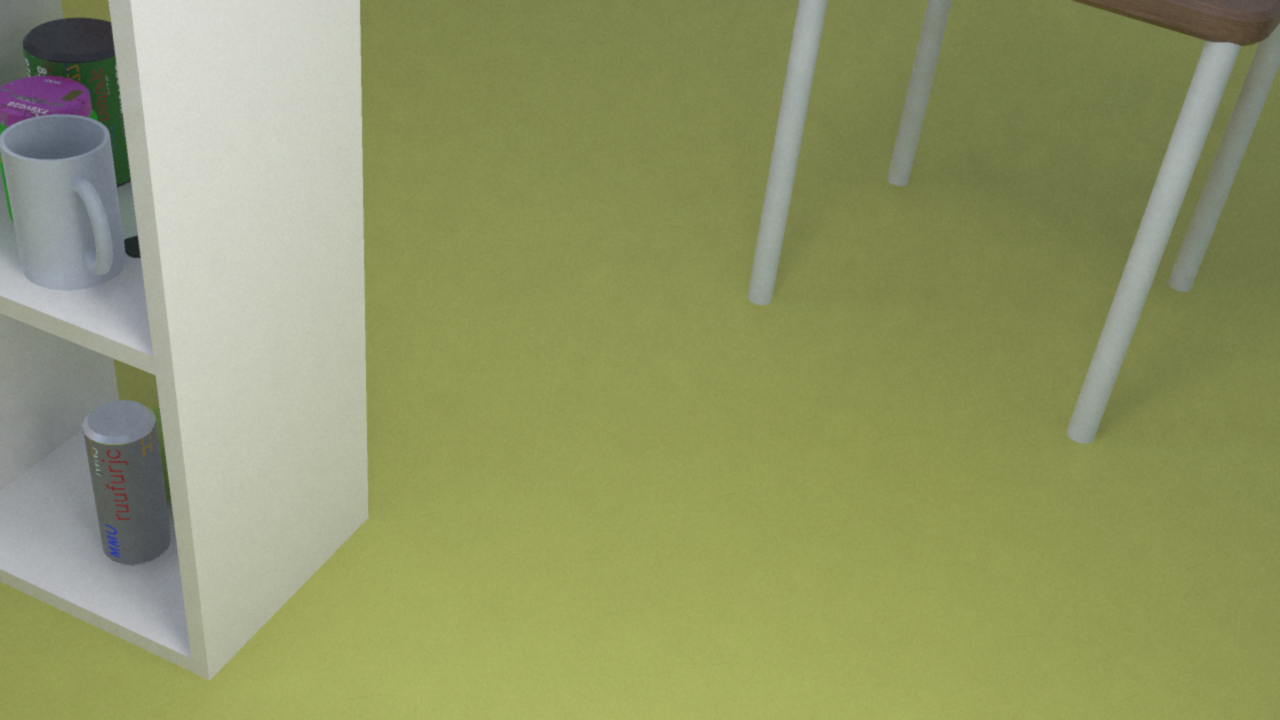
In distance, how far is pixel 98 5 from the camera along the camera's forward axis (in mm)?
2045

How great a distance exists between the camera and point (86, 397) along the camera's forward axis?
1.243 m

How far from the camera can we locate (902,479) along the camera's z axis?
1.338 metres

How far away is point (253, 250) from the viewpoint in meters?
0.926

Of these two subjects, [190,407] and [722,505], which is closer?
[190,407]

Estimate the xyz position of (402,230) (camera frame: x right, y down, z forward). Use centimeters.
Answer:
(-27.7, -15.1, 161.7)

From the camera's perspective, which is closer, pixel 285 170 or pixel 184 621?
pixel 285 170

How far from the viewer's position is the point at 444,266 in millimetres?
1564

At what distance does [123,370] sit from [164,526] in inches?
11.32

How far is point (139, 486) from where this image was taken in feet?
3.535

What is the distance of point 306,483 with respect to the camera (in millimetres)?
1097

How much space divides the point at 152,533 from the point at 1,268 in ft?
0.858

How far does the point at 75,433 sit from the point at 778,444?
25.70 inches

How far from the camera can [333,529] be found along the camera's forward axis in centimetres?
116.5

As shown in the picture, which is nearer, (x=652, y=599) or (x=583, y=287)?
(x=652, y=599)

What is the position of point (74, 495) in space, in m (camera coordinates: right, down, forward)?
(-0.482, 0.115, 1.183)

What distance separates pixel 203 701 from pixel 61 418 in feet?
1.075

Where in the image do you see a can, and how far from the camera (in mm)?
(127, 481), 1069 mm
